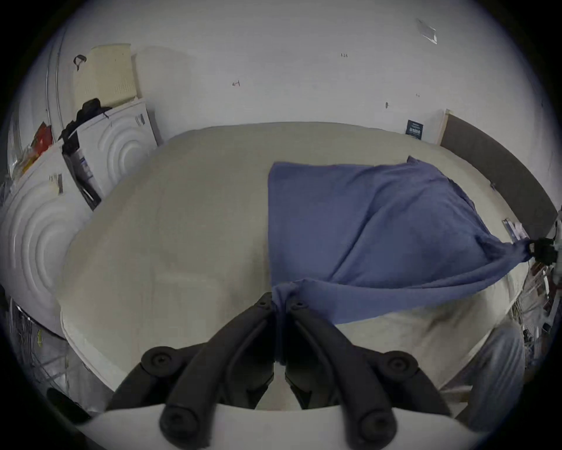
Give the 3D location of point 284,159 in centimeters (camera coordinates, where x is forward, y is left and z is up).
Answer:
(43.0, -0.8, 18.0)

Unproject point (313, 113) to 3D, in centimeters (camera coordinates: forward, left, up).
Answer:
(87.0, -19.5, 69.8)

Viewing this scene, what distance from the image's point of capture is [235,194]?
325mm

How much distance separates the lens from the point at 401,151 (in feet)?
1.819

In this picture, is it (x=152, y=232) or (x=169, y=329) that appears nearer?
(x=169, y=329)

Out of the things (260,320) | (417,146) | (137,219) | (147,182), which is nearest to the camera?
(260,320)

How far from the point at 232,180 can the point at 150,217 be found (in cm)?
20.8

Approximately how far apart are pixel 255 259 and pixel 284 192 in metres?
0.141

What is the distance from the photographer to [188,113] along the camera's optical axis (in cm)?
81.5

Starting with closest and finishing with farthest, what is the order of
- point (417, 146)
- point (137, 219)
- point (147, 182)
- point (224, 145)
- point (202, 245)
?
point (202, 245), point (137, 219), point (147, 182), point (224, 145), point (417, 146)

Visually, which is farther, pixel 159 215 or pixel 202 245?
pixel 159 215

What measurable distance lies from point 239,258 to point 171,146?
0.796 meters

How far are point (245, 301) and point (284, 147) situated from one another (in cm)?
47.6

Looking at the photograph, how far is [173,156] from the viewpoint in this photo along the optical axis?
0.537 meters

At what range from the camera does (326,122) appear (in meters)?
0.868

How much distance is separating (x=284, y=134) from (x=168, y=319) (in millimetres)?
710

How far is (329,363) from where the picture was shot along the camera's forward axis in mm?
47

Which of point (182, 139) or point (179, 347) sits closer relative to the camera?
point (179, 347)

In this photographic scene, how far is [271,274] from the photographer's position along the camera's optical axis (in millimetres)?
206

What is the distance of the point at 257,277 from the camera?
204 mm

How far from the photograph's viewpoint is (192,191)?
343 millimetres

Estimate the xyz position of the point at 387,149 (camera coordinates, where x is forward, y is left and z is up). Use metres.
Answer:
(0.546, -0.433, 0.313)
